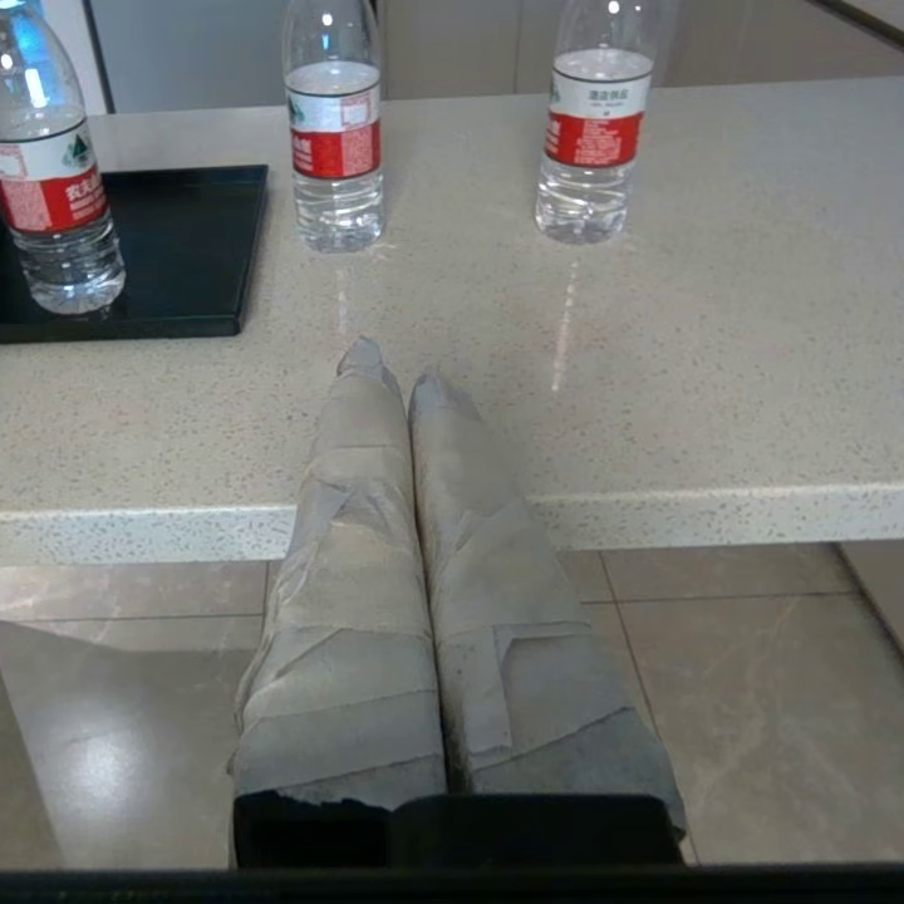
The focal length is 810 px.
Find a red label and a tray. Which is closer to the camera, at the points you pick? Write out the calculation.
Red label: at (590, 142), depth ≈ 53.5 cm
Tray: at (188, 211), depth ≈ 65.2 cm
Compare the depths: 53.5 < 65.2
Closer to the camera: red label
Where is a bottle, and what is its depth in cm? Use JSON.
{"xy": [26, 104], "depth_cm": 45.5}
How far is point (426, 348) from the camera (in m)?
0.499
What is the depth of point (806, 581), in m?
1.373
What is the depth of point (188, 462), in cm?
42.9
